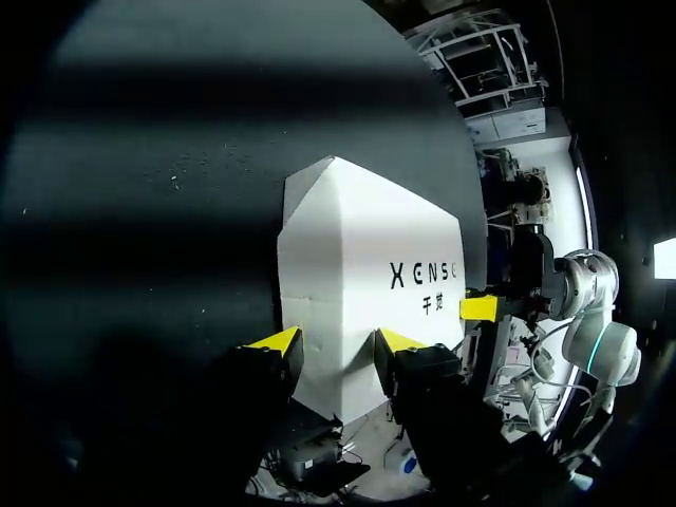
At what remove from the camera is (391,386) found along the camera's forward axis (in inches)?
2.88

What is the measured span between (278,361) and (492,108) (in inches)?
167.96

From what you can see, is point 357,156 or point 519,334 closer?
point 357,156

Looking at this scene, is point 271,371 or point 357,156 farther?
point 357,156

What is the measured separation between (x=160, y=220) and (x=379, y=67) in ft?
1.02

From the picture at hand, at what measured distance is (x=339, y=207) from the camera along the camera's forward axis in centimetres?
10.0

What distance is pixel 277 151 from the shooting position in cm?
12.6

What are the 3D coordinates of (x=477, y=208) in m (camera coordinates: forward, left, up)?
(0.517, -0.375, 0.107)

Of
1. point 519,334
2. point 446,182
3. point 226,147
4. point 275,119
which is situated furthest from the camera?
point 519,334

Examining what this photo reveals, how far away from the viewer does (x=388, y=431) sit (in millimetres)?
1506

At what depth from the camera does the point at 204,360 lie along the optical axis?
88 millimetres

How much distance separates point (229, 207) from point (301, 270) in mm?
51

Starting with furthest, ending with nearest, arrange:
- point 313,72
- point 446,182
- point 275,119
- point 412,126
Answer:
point 446,182 > point 412,126 > point 313,72 > point 275,119

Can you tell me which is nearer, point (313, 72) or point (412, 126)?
point (313, 72)

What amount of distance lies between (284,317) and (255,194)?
2.78 inches

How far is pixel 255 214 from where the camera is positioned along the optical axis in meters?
0.12

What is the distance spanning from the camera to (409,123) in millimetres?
258

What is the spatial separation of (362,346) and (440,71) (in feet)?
11.26

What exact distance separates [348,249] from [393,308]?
0.05 meters

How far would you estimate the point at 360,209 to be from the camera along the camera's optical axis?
108mm

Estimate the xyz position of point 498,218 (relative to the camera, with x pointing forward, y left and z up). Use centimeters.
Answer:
(350.6, -305.7, 57.8)

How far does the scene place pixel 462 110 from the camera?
2.85 m

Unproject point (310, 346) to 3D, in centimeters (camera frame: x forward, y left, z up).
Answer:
(10.3, 1.5, -4.9)
